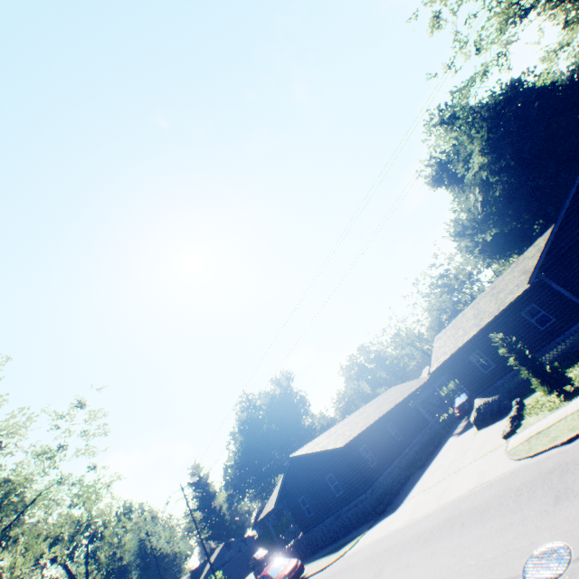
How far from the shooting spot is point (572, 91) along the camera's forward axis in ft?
112

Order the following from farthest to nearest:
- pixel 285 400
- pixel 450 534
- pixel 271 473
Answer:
1. pixel 285 400
2. pixel 271 473
3. pixel 450 534

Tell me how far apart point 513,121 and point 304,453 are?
46.2 metres

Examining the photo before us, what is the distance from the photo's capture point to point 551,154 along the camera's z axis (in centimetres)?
3155

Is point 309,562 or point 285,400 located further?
point 285,400

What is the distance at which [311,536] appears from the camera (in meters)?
22.7

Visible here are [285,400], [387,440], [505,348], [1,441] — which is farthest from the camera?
[285,400]

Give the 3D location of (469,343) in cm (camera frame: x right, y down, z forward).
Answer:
(1438, 429, 2306)

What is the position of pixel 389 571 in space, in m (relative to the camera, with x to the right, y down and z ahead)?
(3.70, 10.43, 10.71)

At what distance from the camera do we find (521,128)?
32.7 meters

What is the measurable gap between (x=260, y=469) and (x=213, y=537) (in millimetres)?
15895

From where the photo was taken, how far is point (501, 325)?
2155 centimetres

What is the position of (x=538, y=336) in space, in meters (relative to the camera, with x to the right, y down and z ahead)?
(17.30, 3.23, 20.09)

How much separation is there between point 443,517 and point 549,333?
611 inches

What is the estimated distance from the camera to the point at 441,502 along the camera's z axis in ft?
42.0

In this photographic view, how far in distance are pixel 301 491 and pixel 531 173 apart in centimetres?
4242

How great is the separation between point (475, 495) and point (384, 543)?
5.59 metres

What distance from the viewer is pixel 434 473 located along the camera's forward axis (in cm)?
1773

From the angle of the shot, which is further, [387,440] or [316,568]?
[387,440]

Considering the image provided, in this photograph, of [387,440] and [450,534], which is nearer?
[450,534]

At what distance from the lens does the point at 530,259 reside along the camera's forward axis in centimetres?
2214

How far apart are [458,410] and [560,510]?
71.2 ft

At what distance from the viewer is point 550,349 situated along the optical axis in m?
19.8
